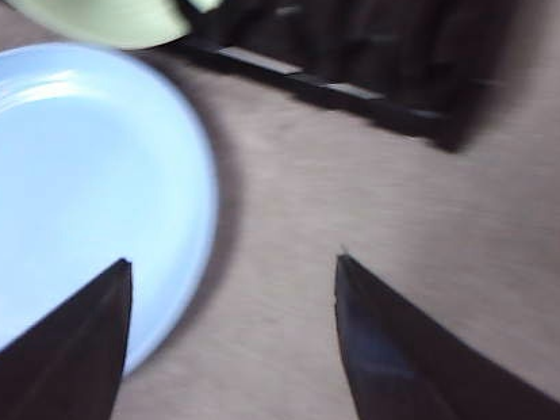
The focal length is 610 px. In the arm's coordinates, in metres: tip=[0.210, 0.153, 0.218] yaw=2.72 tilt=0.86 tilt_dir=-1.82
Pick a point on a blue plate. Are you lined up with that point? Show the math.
Blue plate: pixel (54, 160)
Spot straight below the gripper: (306, 378)
Gap right in the image ~ -0.137 m
Gap up in the image ~ 0.116 m
Image right, in the arm's axes = (cos(yaw), sin(yaw)) = (cos(2.72), sin(2.72)) = (-0.912, 0.409)
Image up, in the arm's axes = (-sin(yaw), cos(yaw)) = (-0.409, -0.912)
Move = gap right * image right + gap up * image up = -0.137 * (-0.912, 0.409) + 0.116 * (-0.409, -0.912) = (0.078, -0.162) m
Goal = tip + move = (0.210, 0.153) + (0.078, -0.162) = (0.288, -0.009) m
Distance to move = sqrt(0.078**2 + (-0.162)**2) = 0.180 m
Lined up (within 0.02 m)? 0.180 >= 0.02, so no
